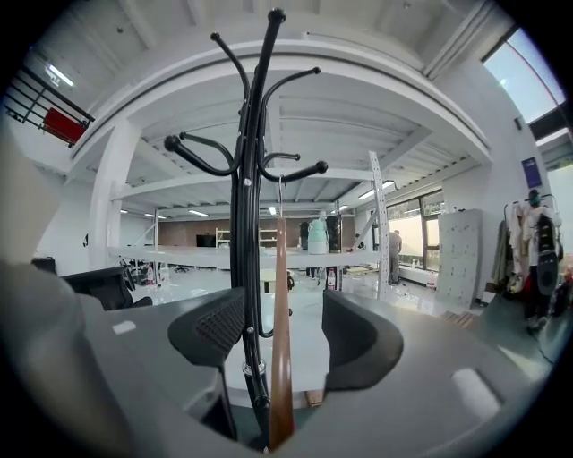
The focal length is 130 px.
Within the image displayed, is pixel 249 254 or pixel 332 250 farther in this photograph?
pixel 332 250

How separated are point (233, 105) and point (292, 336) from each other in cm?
193.3

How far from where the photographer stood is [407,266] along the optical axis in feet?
10.391

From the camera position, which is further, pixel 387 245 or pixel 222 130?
pixel 222 130

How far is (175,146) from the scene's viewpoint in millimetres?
125

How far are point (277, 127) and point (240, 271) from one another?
1.487 m

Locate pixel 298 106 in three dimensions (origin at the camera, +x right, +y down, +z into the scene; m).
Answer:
(0.127, -1.219, 1.136)

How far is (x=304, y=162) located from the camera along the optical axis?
2.221m

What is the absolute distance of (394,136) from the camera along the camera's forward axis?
1.370 meters

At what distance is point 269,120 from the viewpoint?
1126mm

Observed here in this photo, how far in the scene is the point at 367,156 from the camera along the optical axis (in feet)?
6.370

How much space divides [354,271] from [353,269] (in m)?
0.061

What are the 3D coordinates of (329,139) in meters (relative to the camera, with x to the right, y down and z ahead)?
(0.587, -1.166, 1.640)

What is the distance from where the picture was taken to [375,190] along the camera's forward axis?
0.607 m

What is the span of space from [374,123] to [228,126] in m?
1.765

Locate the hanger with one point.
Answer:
(279, 260)

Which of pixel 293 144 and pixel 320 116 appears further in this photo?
pixel 293 144

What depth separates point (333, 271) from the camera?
105.6 cm

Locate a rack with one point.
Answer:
(249, 224)
